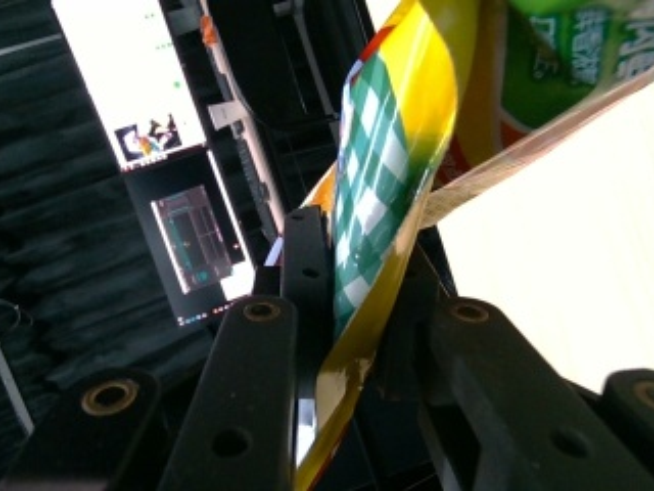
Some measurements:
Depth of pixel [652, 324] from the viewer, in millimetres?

about 321 mm

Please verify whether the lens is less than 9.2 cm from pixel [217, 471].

yes

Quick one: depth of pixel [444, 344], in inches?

about 2.8 in

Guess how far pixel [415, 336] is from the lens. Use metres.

about 0.083 m

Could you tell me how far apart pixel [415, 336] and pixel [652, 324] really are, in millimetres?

about 322 mm

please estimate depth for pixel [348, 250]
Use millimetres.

about 83 mm

